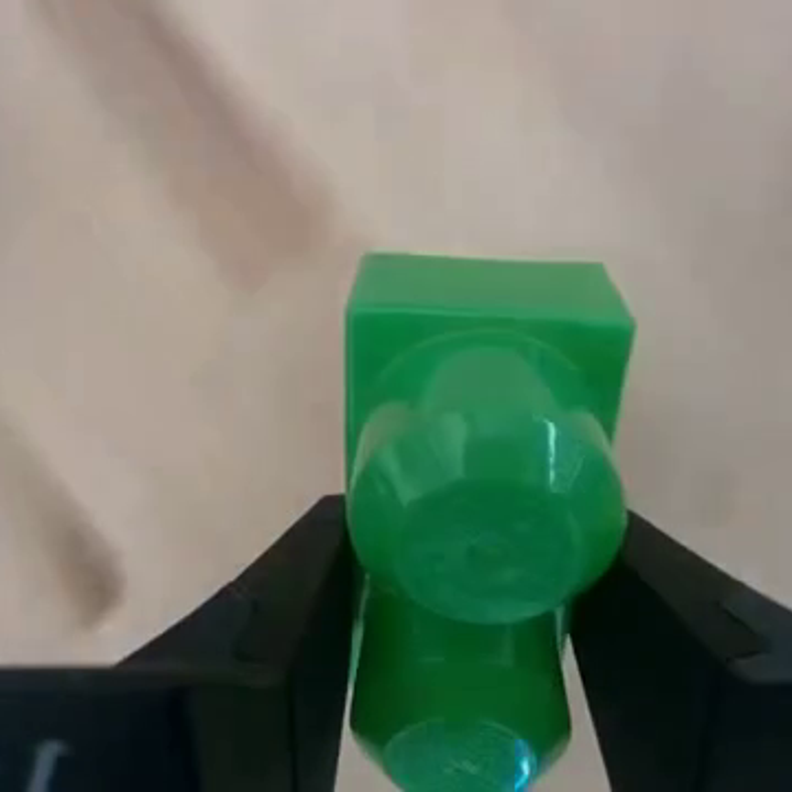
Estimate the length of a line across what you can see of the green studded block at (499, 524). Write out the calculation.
Real size ≈ 2.8 cm
Edge pixels: (349, 521), (626, 527)
Size in the image = √((626 - 349)² + (527 - 521)²) = 277 px
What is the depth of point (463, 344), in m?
0.078
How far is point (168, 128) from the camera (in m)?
0.161
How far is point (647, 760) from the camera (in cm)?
7.3
